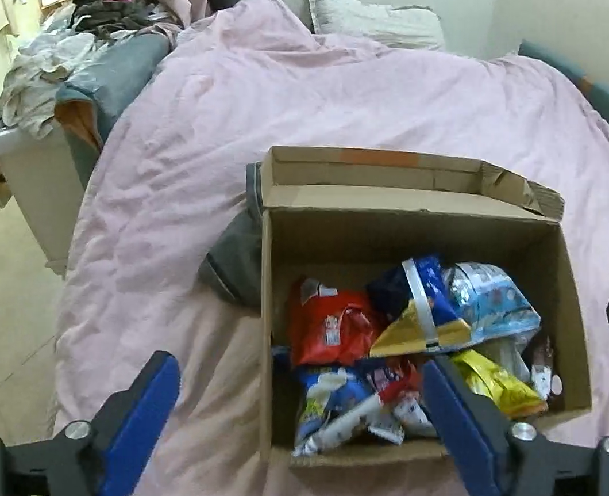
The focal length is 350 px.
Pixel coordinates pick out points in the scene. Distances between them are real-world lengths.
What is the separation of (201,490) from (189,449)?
0.125 feet

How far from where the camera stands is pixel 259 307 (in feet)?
1.184

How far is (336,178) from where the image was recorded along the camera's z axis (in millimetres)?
431

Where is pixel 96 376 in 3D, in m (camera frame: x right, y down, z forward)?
(-0.206, 0.125, 0.291)

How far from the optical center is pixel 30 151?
1.913 feet

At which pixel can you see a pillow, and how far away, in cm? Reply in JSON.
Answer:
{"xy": [373, 18], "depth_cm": 127.4}

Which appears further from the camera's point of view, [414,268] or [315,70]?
[315,70]

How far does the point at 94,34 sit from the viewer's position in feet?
2.020

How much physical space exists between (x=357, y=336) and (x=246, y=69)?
0.713m

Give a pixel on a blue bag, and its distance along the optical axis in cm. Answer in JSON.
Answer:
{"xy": [413, 286], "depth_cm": 25.0}

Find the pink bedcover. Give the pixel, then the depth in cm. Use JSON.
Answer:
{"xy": [355, 113], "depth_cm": 72.4}

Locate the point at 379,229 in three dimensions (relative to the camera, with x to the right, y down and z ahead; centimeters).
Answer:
(6.3, -1.5, 29.3)

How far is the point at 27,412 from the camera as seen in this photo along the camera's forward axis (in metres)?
0.676

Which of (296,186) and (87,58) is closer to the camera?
(296,186)

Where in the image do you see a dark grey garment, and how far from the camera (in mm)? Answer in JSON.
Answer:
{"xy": [235, 263], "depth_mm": 371}

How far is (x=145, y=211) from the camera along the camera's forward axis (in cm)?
42.6

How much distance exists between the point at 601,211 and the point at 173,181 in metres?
0.783

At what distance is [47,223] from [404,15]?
158.9 cm

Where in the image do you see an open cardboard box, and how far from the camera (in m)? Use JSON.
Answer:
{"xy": [413, 222], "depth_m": 0.281}

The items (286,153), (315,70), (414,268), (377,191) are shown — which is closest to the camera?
(414,268)

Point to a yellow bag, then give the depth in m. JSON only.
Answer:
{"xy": [493, 384], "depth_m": 0.222}

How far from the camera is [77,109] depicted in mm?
369

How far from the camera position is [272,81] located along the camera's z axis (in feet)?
2.532
